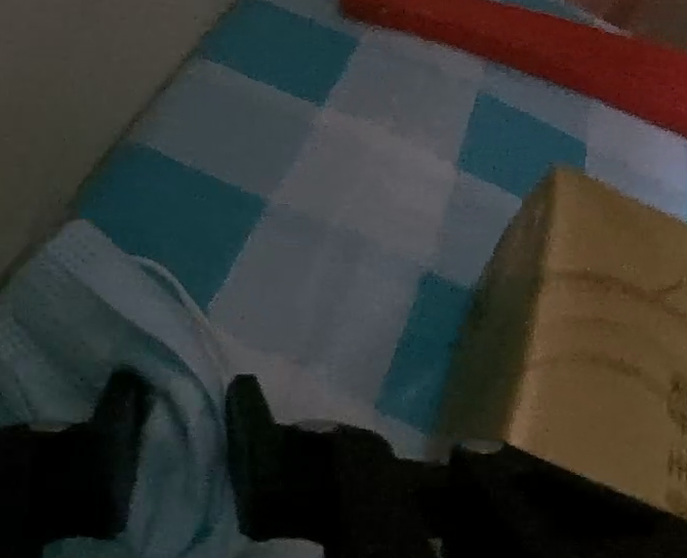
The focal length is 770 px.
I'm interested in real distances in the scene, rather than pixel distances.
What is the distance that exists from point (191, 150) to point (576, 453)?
6.53 inches

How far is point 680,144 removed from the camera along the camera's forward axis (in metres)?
0.354

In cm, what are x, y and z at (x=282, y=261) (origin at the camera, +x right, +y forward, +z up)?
(-1.9, 23.6, 0.6)

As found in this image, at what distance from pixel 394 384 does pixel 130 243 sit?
0.089m

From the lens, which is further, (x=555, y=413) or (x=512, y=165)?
(x=512, y=165)

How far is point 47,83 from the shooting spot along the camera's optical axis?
0.180 meters

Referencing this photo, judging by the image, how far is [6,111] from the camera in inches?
6.49

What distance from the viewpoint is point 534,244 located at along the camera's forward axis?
0.194 m

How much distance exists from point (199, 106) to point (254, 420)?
0.176 m

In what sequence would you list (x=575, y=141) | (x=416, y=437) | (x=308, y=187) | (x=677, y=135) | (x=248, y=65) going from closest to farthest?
(x=416, y=437) → (x=308, y=187) → (x=248, y=65) → (x=575, y=141) → (x=677, y=135)

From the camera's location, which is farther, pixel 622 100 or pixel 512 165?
pixel 622 100

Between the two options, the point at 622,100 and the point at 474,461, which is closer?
the point at 474,461

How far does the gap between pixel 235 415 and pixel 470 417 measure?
7.0 centimetres

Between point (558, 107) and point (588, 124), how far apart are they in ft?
0.053

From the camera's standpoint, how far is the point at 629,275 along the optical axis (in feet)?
0.605

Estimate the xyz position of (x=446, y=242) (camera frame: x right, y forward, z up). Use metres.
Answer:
(0.036, 0.262, 0.012)

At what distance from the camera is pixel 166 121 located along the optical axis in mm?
260

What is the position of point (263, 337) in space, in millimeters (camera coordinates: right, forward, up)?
(-23, 217, -17)

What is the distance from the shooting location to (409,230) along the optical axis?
26.0cm

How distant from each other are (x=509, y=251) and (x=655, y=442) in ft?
0.266

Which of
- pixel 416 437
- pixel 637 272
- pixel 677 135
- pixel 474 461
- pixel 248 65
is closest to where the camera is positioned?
pixel 474 461

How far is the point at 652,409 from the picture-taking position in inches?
6.30

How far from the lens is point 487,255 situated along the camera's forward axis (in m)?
0.264
